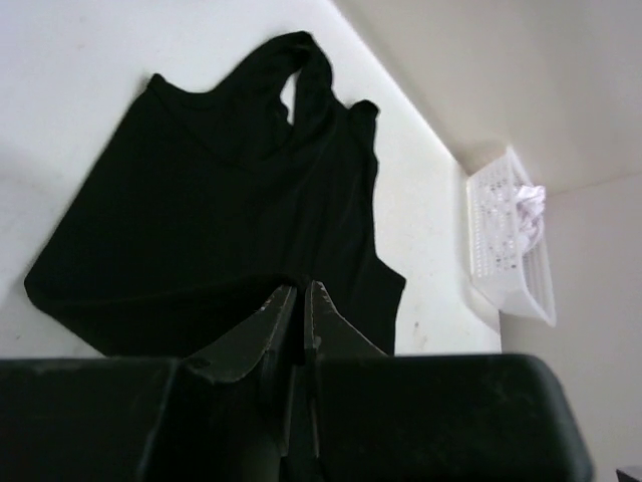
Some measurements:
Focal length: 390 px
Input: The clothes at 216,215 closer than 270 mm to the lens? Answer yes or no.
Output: no
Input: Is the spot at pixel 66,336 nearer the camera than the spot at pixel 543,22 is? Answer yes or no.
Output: yes
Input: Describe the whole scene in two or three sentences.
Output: A black garment lies spread out on a white surface, with the dark jaws of a gripper in front of it. To the right, a white plastic basket with small holes holds some pale, crumpled fabric. Plain light-colored walls are behind them.
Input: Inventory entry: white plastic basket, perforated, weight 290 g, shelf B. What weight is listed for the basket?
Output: The listed weight is 290 g.
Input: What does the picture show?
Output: It shows a dark gripper over a black garment on a white surface, with a white basket nearby.
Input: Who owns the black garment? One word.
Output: Unknown
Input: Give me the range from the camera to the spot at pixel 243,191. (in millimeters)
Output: 373
